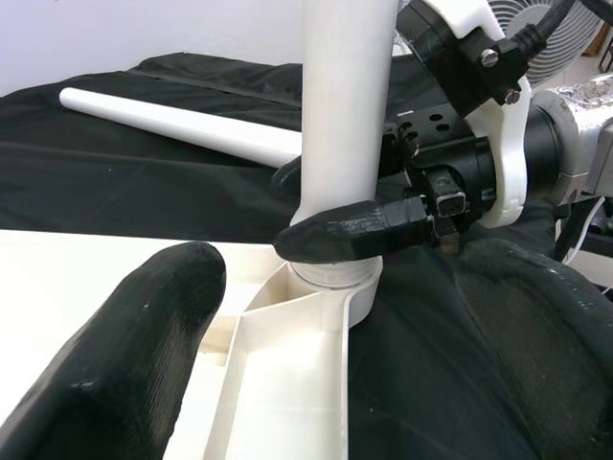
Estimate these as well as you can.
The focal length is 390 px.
* **viewer distance to pixel 149,264 (centimeters):** 8
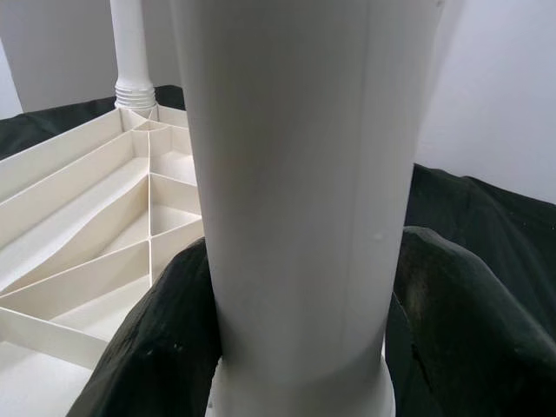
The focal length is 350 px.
* **viewer distance to pixel 218,374 (centimeters):** 8
